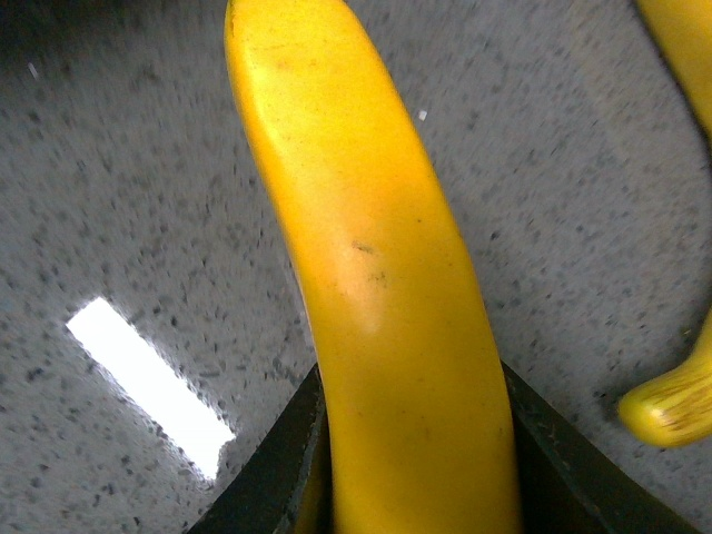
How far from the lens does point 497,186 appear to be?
5.73 inches

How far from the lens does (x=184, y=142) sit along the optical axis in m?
0.135

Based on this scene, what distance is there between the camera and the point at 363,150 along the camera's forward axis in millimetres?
77

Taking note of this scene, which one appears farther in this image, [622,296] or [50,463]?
[622,296]

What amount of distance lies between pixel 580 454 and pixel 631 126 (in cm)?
13.6

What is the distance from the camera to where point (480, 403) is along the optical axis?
7.2 cm

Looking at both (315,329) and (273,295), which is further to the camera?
(273,295)

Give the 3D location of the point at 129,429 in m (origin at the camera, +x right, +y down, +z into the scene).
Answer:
(-0.060, 0.042, 0.117)

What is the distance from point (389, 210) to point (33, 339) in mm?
107

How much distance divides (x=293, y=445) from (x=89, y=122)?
4.75 inches

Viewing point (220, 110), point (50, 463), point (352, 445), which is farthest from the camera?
point (220, 110)

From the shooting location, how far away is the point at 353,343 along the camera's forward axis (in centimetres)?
7.2

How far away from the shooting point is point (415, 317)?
71 millimetres

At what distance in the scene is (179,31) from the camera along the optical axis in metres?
0.143

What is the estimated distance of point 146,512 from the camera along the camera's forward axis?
11.3 cm

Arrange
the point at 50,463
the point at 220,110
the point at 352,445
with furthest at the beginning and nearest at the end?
the point at 220,110, the point at 50,463, the point at 352,445

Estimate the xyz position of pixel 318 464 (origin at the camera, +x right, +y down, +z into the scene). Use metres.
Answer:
(-0.006, 0.031, 0.071)

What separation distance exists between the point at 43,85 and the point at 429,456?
0.153 m

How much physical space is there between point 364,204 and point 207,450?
84 millimetres

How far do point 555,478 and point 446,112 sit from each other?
119mm

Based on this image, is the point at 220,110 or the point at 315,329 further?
the point at 220,110

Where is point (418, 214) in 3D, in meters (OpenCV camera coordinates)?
(0.011, -0.010, 0.077)

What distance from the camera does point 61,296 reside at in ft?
0.402
